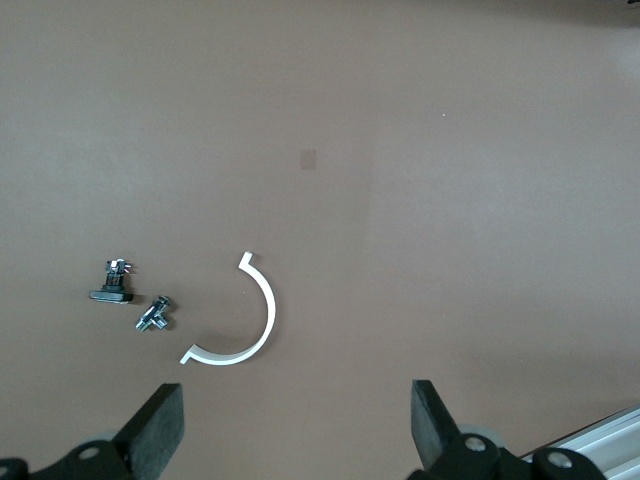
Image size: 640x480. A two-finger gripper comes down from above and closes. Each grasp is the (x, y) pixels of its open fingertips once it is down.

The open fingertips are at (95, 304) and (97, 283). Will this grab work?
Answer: Yes

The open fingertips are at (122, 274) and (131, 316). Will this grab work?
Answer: No

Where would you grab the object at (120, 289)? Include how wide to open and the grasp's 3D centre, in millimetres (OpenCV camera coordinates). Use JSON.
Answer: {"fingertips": [[114, 256], [116, 305]], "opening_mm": 76, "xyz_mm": [-320, 57, 594]}

